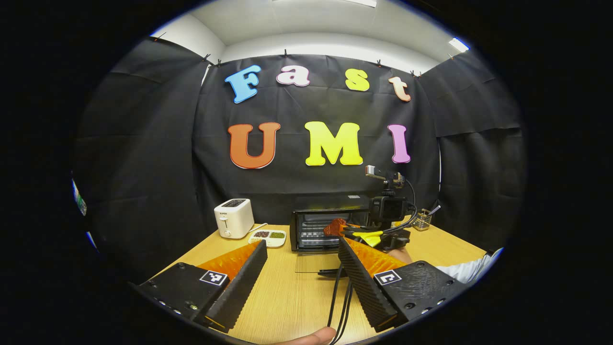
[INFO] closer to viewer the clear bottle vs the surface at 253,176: Not found.
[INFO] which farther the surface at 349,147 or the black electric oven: surface at 349,147
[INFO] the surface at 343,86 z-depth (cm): 83.7
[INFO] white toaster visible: Yep.
